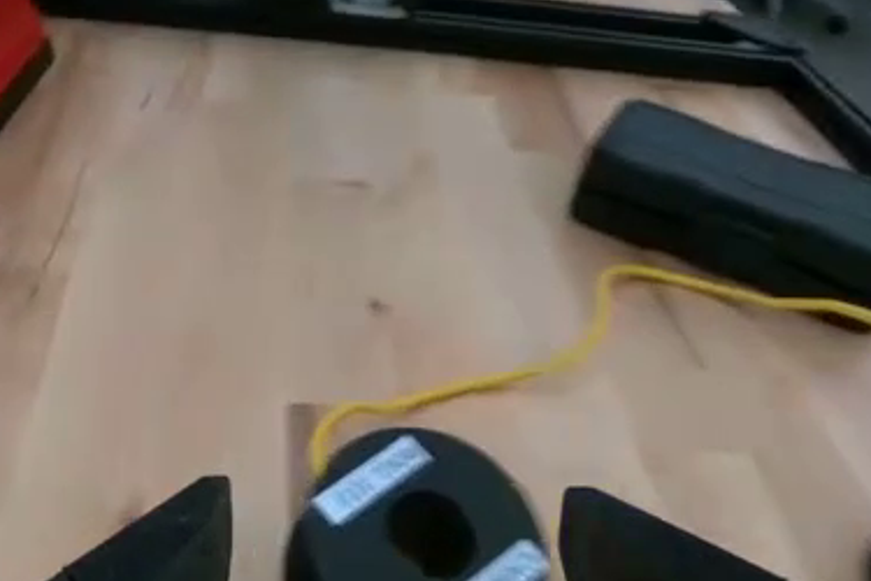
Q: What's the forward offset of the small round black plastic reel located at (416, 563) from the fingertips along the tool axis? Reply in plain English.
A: 8.2 cm.
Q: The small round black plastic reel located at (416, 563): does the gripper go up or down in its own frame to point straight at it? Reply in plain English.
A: In the gripper's frame, pointing straight at the small round black plastic reel located at (416, 563) requires the gripper to move down.
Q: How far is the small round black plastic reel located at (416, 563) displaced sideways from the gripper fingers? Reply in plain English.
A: For the small round black plastic reel located at (416, 563): 1.3 cm to the right.
